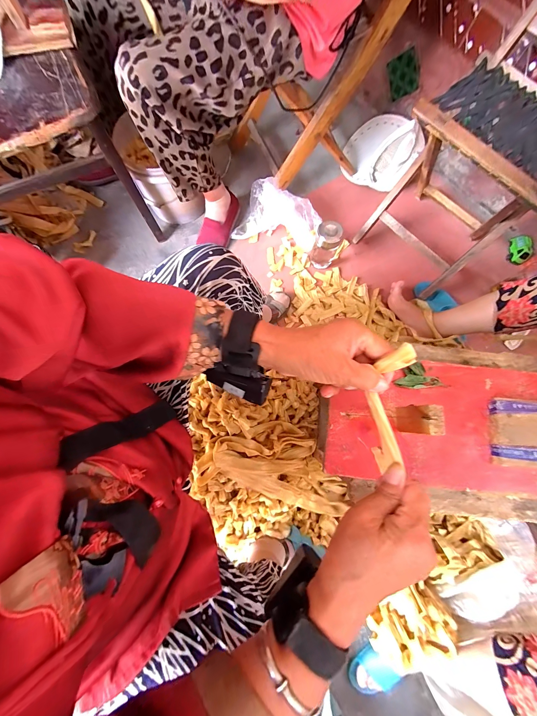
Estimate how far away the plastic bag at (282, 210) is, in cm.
83.4
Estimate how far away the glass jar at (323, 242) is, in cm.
81.7
